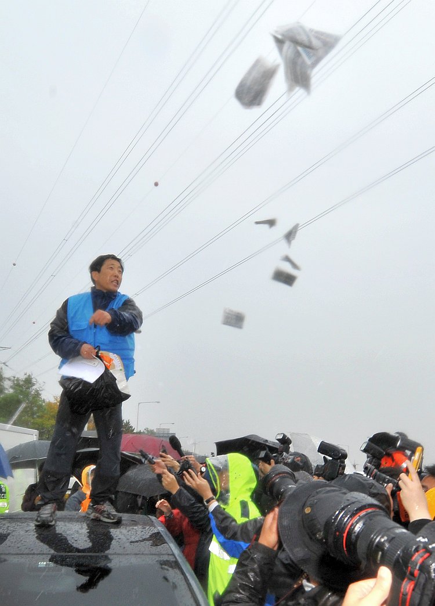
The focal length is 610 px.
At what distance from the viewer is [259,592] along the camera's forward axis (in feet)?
7.96

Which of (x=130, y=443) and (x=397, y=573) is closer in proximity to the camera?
(x=397, y=573)

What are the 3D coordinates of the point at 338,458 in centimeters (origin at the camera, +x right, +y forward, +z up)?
(68, 345, -87)

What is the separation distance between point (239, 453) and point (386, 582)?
3.18m

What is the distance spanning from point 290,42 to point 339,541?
17.0 ft

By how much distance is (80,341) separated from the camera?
11.4 ft

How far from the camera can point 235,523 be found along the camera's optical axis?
3322 millimetres

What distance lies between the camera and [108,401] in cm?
345

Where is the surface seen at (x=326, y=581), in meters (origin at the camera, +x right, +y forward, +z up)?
(0.34, 1.95, -0.88)

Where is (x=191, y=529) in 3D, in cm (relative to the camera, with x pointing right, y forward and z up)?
(-17, 401, -147)

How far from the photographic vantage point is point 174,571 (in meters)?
2.45

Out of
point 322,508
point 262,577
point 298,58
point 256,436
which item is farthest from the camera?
point 298,58

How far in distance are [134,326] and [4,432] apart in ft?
46.0

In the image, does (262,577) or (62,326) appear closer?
(262,577)

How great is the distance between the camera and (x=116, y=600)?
2.29 metres

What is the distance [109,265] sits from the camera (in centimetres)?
363

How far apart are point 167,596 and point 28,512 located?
994 millimetres

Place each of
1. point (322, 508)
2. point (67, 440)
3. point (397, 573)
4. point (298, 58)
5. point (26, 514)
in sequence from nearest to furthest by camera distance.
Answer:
point (397, 573) → point (322, 508) → point (26, 514) → point (67, 440) → point (298, 58)

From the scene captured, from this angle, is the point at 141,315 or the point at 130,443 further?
the point at 130,443

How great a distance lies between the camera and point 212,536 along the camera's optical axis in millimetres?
3631

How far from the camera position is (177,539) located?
13.8ft

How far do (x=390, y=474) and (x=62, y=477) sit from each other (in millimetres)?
1774

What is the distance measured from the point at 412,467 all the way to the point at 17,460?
9.66m
